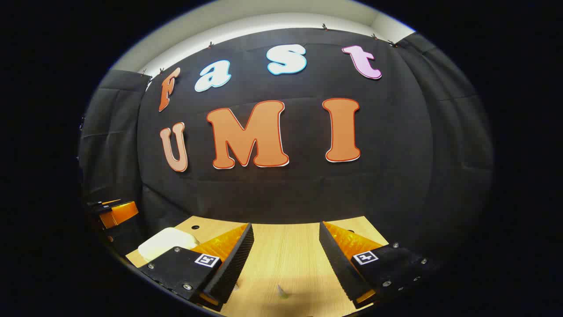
I'm trying to tell which is farther from the camera, pixel <227, 196> or pixel <332, 62>.

pixel <227, 196>

checking depth order, pixel <365, 97> or pixel <175, 149> nearer the camera?

pixel <365, 97>

Which of these two is further from the camera: pixel <308, 70>, pixel <302, 200>?

pixel <302, 200>

Estimate the camera's range to pixel <377, 85>.

457 mm

